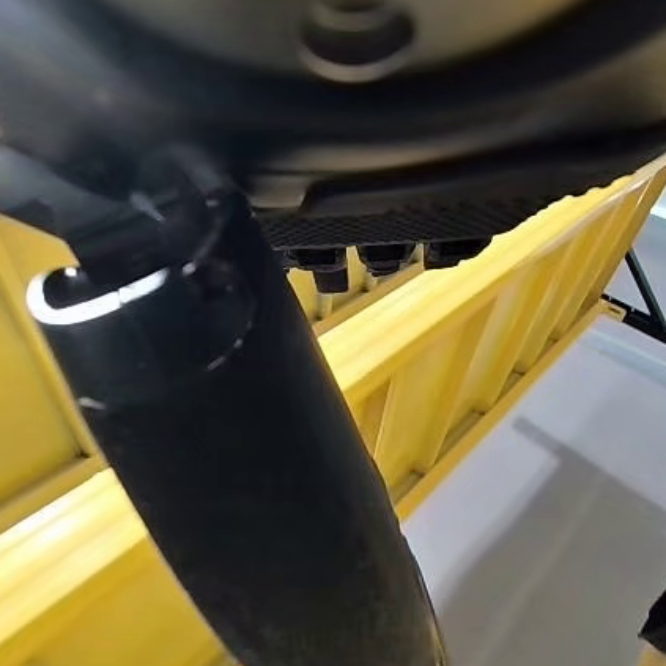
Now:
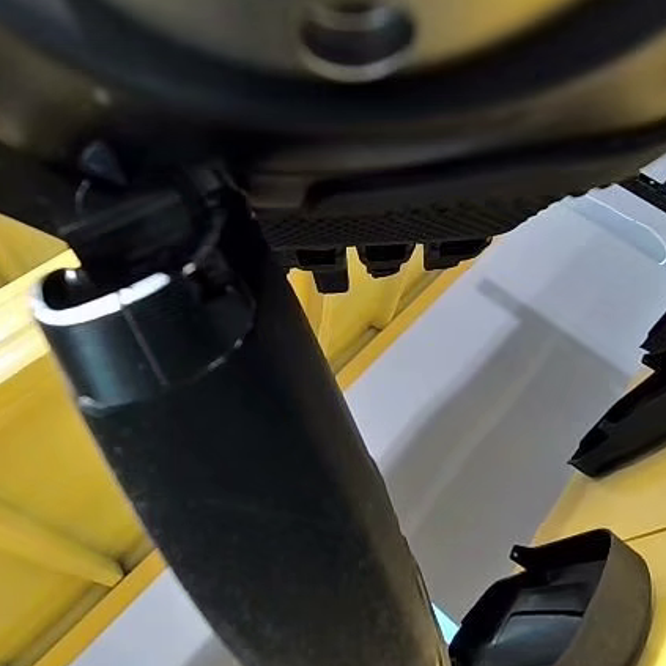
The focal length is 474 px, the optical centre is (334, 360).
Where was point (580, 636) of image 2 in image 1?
out of view
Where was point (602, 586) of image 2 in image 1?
out of view
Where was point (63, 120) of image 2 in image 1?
on the gripper
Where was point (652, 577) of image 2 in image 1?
out of view
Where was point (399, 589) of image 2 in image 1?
on the gripper
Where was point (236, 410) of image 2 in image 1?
on the gripper
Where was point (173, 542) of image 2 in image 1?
on the gripper
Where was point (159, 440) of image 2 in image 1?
on the gripper
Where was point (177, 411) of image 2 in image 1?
on the gripper
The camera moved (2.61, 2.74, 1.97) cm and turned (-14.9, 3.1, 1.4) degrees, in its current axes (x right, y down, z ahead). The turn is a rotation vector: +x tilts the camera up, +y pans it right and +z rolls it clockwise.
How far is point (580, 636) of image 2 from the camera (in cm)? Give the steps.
In image 1: out of view, so can't triangulate
Depth by eye ≈ 27.5 cm
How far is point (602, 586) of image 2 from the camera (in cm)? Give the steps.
In image 1: out of view, so can't triangulate
Depth by eye ≈ 29.2 cm
